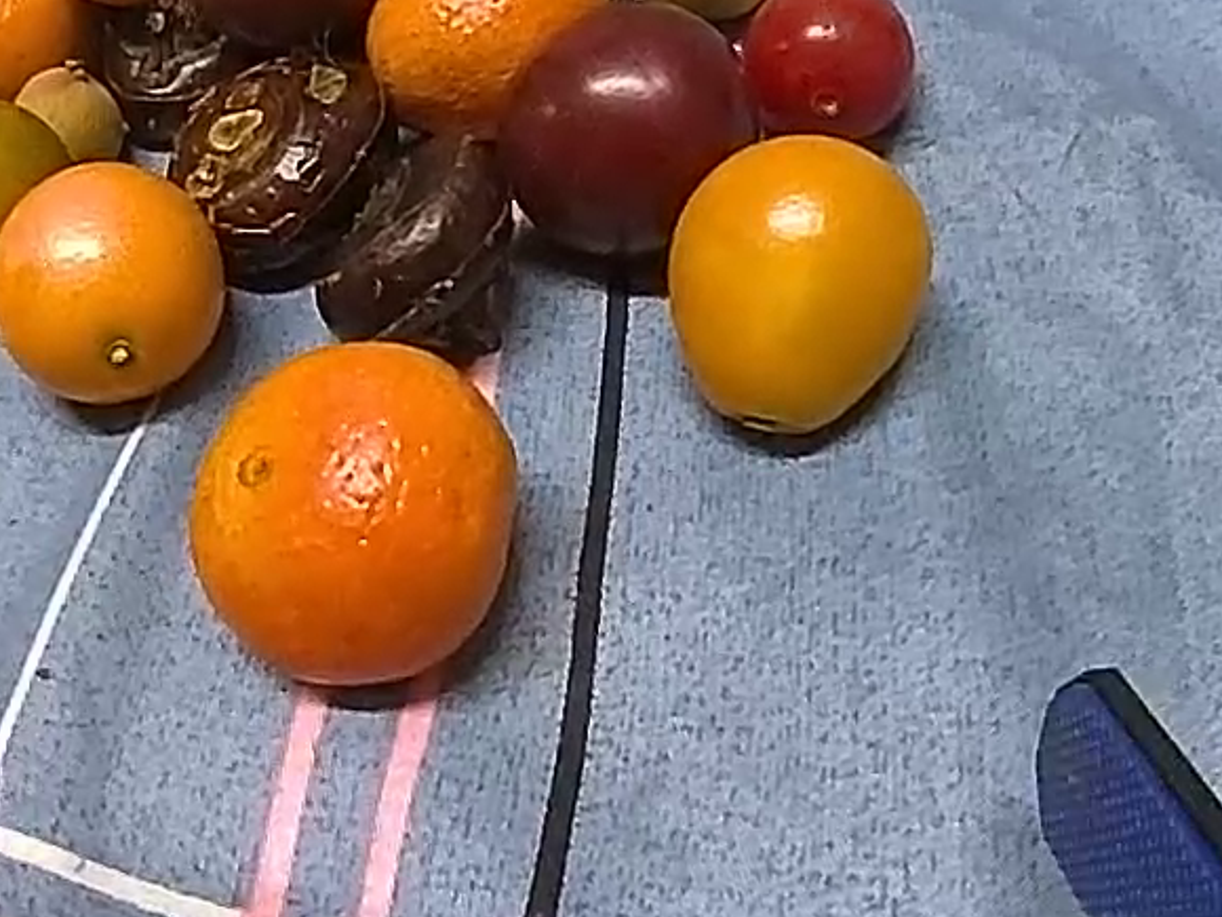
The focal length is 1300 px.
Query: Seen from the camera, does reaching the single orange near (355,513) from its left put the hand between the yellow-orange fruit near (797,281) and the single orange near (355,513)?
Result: No.
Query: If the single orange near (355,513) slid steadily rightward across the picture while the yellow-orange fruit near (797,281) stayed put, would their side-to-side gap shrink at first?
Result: Yes.
